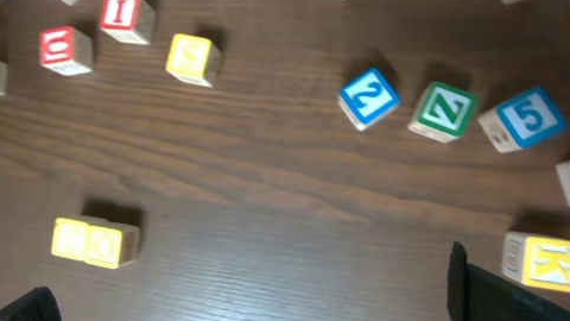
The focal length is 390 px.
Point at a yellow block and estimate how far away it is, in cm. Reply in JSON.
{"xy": [552, 263], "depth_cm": 23.2}
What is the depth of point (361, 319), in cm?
28.3
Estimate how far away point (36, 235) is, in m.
0.348
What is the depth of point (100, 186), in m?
0.336
